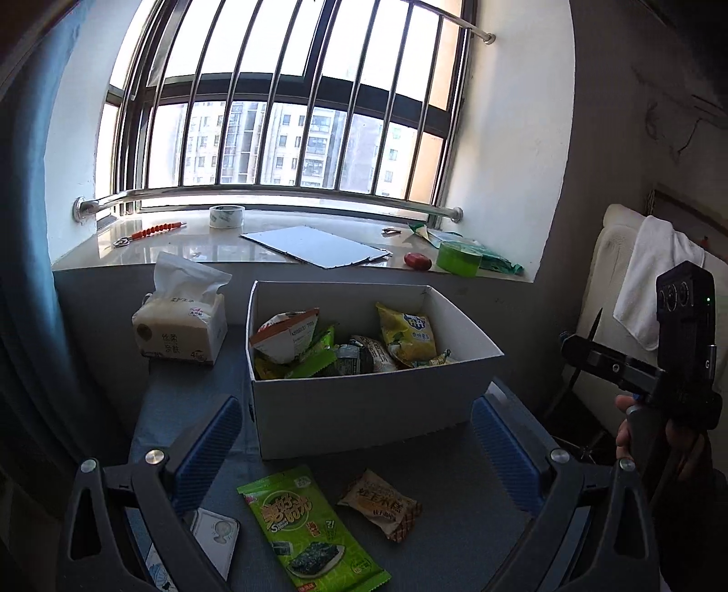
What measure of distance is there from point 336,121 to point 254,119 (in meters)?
0.26

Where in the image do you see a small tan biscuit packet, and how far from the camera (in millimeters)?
(380, 503), 224 millimeters

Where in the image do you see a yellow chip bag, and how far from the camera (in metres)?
(406, 334), 0.408 metres

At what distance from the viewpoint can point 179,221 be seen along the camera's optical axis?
0.65 meters

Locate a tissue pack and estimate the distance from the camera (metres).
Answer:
(180, 318), 0.330 metres

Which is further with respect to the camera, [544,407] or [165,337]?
[544,407]

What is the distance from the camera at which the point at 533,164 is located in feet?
2.07

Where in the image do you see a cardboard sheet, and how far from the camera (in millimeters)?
(314, 246), 553 millimeters

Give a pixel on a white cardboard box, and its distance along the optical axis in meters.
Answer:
[364,405], 0.258 meters

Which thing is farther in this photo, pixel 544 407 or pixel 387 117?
pixel 544 407

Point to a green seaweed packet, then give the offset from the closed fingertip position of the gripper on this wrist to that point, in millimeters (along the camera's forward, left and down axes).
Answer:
[309, 528], offset (64, 44, 155)

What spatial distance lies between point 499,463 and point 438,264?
57.1 centimetres

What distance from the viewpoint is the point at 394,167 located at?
867 mm

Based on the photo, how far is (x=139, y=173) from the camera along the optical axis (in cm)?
60.0

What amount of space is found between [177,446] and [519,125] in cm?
104.7

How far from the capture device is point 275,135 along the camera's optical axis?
0.70 m

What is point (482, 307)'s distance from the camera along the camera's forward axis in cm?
66.3

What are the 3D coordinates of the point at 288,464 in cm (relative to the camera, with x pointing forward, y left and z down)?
(26.4, 7.6, 16.0)

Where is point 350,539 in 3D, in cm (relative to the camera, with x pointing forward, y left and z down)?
(18.9, 0.8, 19.7)

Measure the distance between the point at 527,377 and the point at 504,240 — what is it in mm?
539

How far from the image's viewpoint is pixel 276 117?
2.223 ft

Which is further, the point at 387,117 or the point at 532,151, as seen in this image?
the point at 387,117

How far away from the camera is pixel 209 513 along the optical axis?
0.18m
